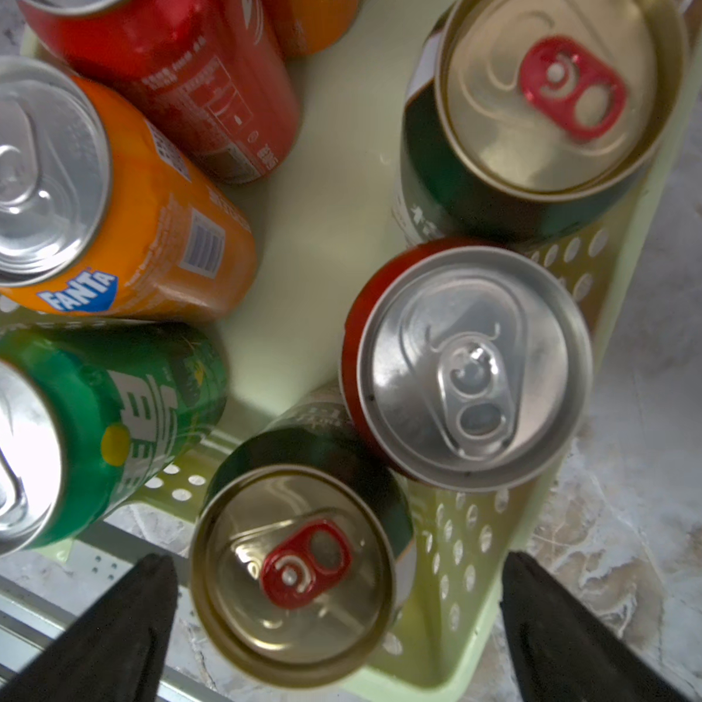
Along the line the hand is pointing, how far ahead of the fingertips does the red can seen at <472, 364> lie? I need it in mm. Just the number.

20

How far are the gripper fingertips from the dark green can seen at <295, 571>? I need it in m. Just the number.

0.013

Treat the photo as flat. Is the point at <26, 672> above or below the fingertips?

below

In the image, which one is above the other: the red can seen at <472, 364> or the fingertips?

the red can seen at <472, 364>

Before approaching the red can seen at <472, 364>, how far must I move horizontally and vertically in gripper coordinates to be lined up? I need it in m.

0.031 right, 0.043 up

